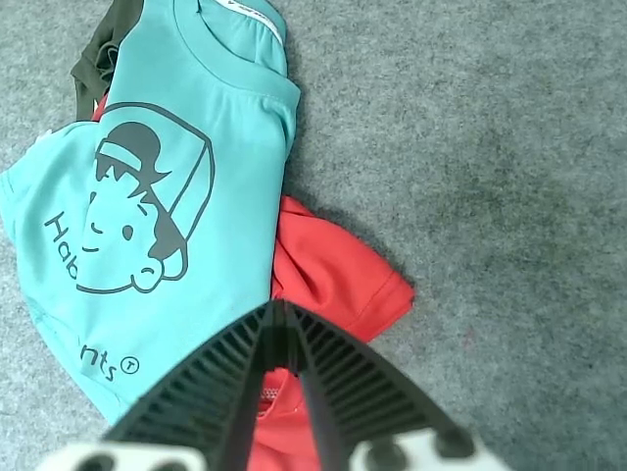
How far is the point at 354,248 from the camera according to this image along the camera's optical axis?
0.268 metres

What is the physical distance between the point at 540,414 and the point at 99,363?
27.1 cm

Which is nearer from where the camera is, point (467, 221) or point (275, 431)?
point (275, 431)

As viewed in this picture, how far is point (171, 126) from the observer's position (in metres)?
0.303

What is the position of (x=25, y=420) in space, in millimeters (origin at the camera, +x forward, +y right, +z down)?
(320, -207, 133)

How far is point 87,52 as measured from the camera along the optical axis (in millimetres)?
341

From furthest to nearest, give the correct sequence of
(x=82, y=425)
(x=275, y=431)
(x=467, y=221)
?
(x=82, y=425) > (x=467, y=221) > (x=275, y=431)

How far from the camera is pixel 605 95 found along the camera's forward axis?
0.917ft

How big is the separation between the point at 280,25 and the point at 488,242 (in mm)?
210

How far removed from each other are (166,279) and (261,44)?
0.558ft

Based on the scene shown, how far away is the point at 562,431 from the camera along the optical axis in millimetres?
255

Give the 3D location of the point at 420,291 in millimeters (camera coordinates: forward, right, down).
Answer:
(282, 70, 35)

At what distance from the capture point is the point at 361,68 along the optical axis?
0.314m

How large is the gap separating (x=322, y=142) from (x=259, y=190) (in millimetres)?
68

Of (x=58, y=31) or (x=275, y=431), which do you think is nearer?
(x=275, y=431)

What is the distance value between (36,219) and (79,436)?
15.5 centimetres

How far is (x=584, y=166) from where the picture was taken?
0.903 feet

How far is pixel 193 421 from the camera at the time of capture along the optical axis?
0.087 meters

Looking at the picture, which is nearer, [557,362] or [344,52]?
[557,362]

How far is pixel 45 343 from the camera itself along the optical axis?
1.073 feet

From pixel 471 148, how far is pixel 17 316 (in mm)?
351

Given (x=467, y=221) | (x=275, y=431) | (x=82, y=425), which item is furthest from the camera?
(x=82, y=425)

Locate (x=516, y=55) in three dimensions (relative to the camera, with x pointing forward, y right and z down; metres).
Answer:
(0.294, 0.136, -0.120)
